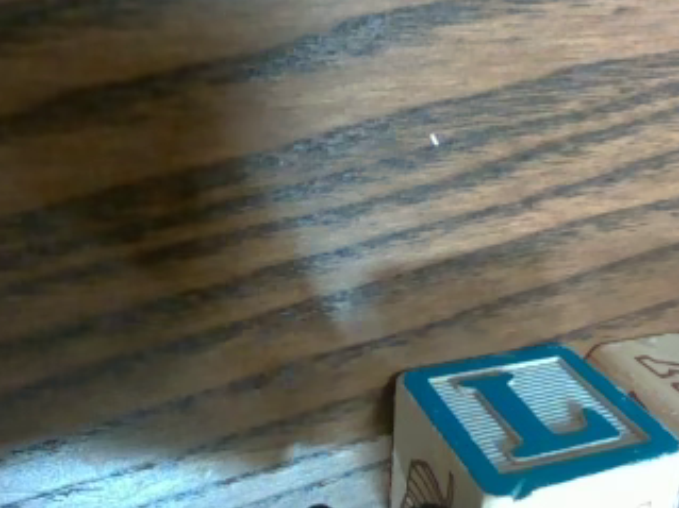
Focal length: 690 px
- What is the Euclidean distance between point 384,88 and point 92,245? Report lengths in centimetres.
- 4.0 cm
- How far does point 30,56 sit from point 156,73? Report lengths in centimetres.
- 1.3 cm
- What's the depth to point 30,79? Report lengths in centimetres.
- 7.6 cm
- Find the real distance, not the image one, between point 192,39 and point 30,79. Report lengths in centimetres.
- 1.8 cm
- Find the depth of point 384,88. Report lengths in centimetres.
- 8.8 cm
